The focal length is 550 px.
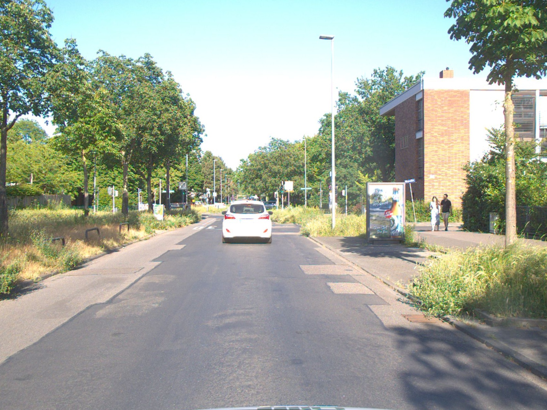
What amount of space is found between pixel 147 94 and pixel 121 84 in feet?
8.13

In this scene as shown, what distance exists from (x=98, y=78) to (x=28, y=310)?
25.2 m

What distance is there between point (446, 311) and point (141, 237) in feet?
54.6

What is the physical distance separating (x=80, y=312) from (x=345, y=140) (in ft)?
186

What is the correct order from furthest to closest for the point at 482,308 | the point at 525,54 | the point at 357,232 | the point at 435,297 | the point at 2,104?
the point at 357,232 → the point at 2,104 → the point at 525,54 → the point at 435,297 → the point at 482,308

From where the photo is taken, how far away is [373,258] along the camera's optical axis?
14.7m

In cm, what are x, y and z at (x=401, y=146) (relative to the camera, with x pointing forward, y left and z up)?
(4812, -1119, 490)

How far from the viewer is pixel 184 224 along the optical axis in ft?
117

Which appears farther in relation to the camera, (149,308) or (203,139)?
(203,139)

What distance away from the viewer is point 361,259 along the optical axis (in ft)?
47.8

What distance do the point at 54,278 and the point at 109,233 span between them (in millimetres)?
8681

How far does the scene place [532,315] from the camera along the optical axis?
22.6ft

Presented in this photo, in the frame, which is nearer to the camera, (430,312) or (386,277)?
(430,312)

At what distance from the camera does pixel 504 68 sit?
8970 millimetres

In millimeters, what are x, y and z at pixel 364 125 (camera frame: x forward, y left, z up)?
(57841, -9503, 7989)

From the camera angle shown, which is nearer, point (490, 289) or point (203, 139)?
point (490, 289)

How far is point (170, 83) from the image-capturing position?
1294 inches

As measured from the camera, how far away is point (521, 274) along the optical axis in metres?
7.38

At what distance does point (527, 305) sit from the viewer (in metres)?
6.93

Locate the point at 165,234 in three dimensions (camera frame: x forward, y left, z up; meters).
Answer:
(26.06, 5.09, -1.34)

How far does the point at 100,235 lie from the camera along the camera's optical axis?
61.0 feet

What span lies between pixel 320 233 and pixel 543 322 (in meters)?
17.1

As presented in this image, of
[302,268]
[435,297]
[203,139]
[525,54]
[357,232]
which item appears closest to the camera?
[435,297]
